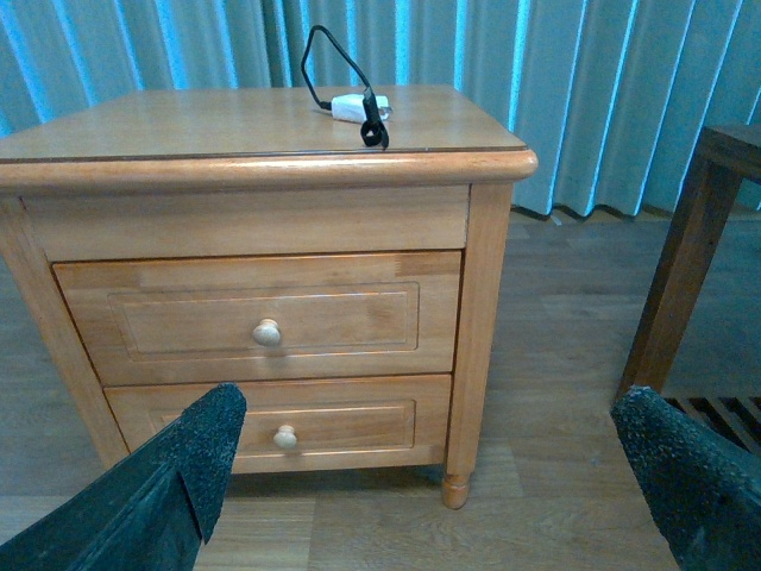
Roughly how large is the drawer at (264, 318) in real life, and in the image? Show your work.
True size: about 38.3 cm
Edge pixels: (76, 324), (457, 313)
Size in the image = sqrt((457 - 76)^2 + (324 - 313)^2) = 381 px
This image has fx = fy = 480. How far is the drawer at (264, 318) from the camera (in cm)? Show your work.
Depth = focal length * true size / size in the image = 480 * 38.3 / 381 = 48.3 cm
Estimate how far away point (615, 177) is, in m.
1.583
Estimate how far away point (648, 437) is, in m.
0.091
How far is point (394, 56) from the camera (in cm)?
129.9
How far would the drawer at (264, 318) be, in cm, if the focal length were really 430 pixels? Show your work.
Depth = focal length * true size / size in the image = 430 * 38.3 / 381 = 43.2 cm
